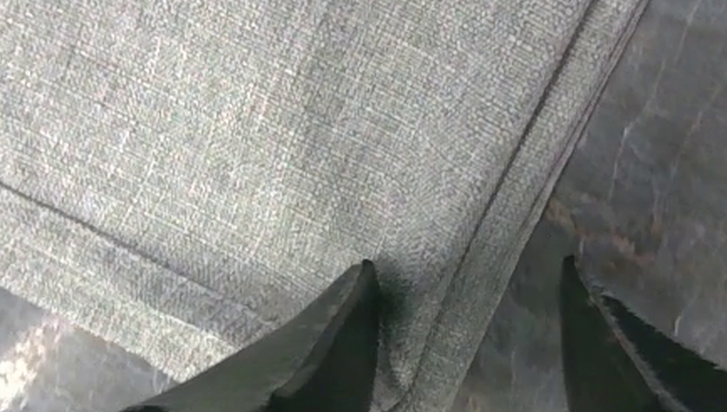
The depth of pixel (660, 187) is 14.1 centimetres.
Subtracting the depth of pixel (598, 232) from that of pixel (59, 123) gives 2.3 centimetres.
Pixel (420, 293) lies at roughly 15.6 centimetres from the camera.
